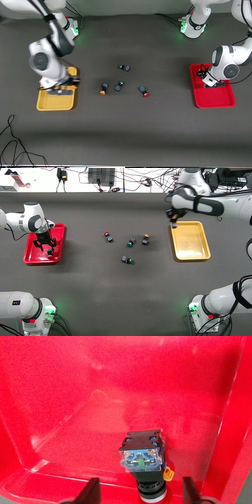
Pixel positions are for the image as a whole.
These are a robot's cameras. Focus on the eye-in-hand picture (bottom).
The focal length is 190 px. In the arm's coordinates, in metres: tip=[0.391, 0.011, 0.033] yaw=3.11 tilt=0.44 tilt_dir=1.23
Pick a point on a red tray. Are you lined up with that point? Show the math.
Red tray: pixel (249, 400)
Where the gripper would land: (144, 483)
Error right in the picture ≈ 0.076 m
Error up in the picture ≈ 0.083 m
Picture right, in the arm's axes = (cos(yaw), sin(yaw)) = (cos(3.11), sin(3.11)) = (-1.000, 0.032)
Picture up, in the arm's axes = (-sin(yaw), cos(yaw)) = (-0.032, -1.000)
Move = error right × picture right + error up × picture up = 0.076 × (-1.000, 0.032) + 0.083 × (-0.032, -1.000) = (-0.079, -0.081) m
Goal = tip + move = (0.391, 0.011) + (-0.079, -0.081) = (0.312, -0.070) m
Distance to move = √((-0.079)² + (-0.081)²) = 0.113 m
Lined up (within 0.02 m)? 0.113 ≥ 0.02, so no
